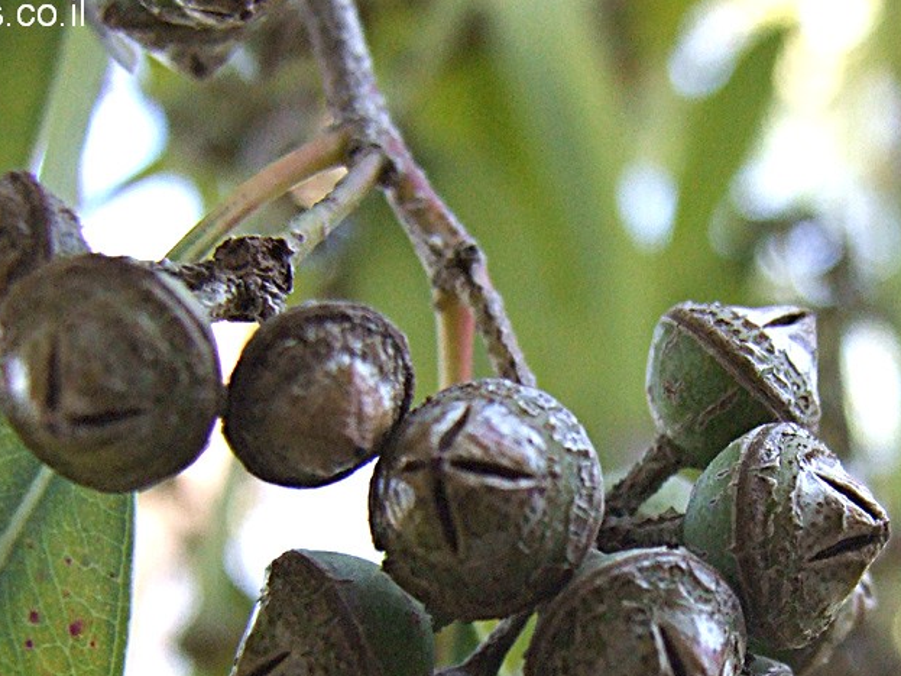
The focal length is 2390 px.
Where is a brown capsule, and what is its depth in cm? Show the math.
Location: (486, 498)
Edges: (423, 600), (550, 397)
Apparent size = √((550 - 423)² + (600 - 397)²) = 239 px
Physical size ≈ 1.0 cm
Depth = focal length × physical size / apparent size = 2390 × 1.0 / 239 = 10.0 cm
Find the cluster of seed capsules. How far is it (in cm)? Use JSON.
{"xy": [462, 521], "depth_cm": 10.1}
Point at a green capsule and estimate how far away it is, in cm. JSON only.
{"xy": [784, 531], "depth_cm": 10.7}
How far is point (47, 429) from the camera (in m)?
0.10
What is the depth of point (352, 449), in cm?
10.3
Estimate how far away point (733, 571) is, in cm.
10.8
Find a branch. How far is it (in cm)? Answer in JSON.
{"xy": [405, 172], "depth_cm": 12.5}
